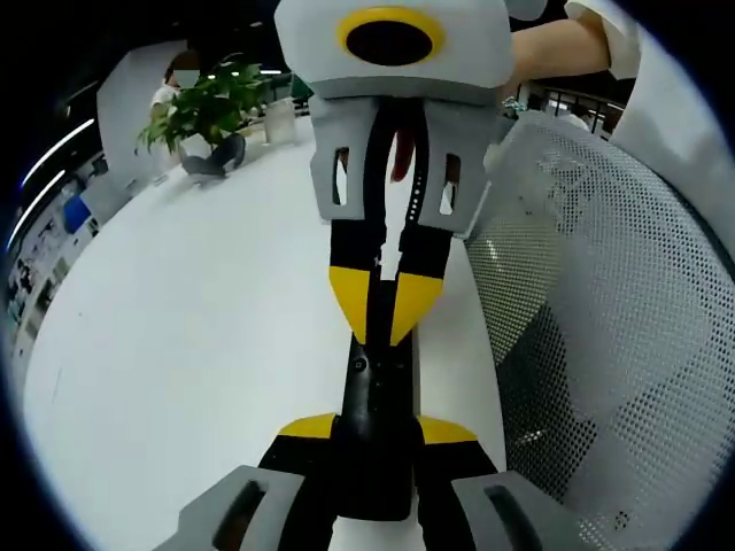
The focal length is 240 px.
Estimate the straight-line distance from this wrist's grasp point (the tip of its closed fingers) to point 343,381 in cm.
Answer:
3.0

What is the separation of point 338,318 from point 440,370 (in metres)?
0.082

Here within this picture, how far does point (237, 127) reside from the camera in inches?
15.94

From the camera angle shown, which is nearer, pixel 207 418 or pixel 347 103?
pixel 347 103

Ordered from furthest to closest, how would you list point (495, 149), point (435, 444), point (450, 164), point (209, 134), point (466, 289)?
point (209, 134)
point (495, 149)
point (466, 289)
point (450, 164)
point (435, 444)

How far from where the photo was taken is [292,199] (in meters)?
0.309

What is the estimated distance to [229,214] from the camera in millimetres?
297

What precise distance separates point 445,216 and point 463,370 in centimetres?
10.0

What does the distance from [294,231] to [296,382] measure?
17.5cm

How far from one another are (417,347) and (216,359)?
151 millimetres

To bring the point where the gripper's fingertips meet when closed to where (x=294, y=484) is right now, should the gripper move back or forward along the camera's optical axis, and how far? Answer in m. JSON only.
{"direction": "back", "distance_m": 0.072}

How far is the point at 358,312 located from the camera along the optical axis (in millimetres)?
133

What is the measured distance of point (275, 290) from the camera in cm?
19.6

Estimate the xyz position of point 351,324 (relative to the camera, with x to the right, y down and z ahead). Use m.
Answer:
(-0.016, 0.016, 0.138)

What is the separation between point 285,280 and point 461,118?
18.2 centimetres

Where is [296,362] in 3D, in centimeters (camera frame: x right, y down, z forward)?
(-5.7, 4.5, 15.4)

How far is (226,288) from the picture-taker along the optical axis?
198 mm

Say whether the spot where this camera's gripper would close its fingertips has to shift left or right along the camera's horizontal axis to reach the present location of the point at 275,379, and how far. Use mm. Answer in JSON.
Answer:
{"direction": "left", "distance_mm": 68}

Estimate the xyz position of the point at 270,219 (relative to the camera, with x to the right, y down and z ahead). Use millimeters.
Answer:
(-139, -96, 274)

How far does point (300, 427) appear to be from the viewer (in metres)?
0.086

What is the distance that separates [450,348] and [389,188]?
251mm

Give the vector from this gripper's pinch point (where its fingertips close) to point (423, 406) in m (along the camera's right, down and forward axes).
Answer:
(0.028, 0.016, 0.010)

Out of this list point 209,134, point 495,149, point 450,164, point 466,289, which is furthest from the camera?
point 209,134

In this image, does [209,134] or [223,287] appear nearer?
[223,287]

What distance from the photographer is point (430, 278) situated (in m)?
0.117

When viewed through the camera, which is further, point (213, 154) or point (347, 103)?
point (213, 154)

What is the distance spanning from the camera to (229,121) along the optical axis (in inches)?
14.80
